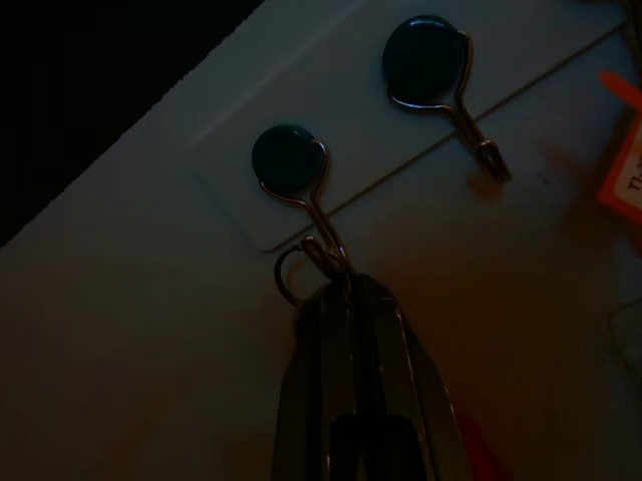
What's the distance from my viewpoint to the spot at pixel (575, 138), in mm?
104
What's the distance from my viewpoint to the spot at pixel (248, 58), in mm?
119
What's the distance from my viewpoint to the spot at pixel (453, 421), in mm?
66
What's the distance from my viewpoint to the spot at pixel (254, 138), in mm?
123
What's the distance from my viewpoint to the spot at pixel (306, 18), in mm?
113
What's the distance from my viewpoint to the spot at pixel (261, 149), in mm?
119
